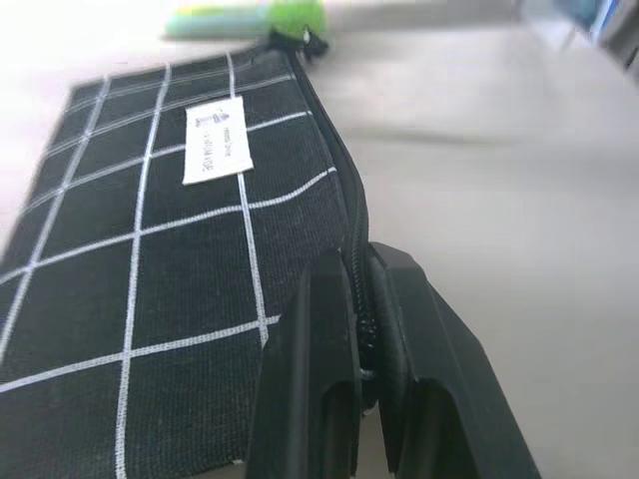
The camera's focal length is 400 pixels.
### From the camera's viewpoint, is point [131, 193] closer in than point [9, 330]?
no

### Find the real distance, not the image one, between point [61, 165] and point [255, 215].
0.116 meters

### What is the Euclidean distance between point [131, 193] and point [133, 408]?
0.087 meters

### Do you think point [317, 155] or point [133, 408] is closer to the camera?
point [133, 408]

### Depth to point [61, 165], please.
0.182 meters

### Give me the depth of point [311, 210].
0.125 meters

